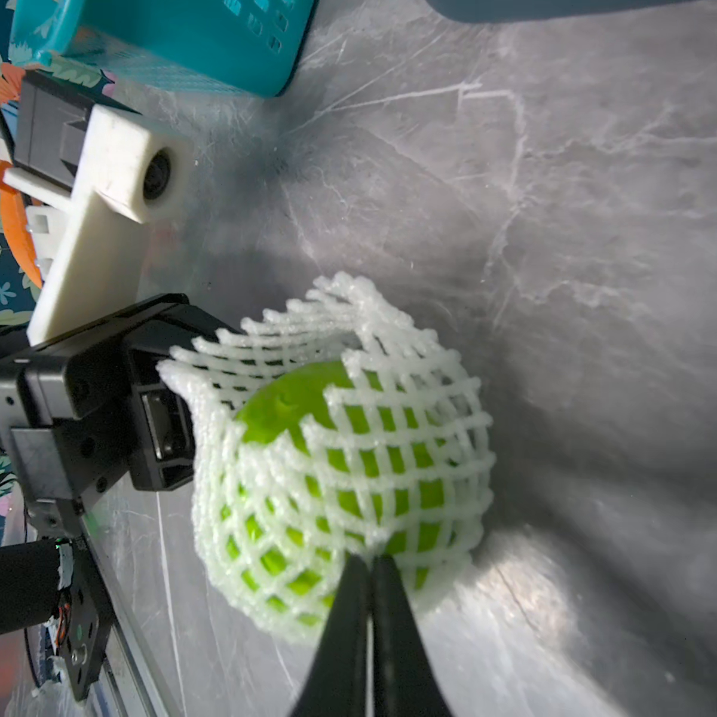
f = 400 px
**Question:** How much does the wrist need to advance for the fingertips to be even with the blue basket at pixel [183, 46], in mm? No need to be exact. Spell it out.
**Answer:** one hundred sixty-six millimetres

**Question:** In which lateral direction, left or right, does the blue basket at pixel [183, 46] sit relative to the gripper?
**Answer:** left

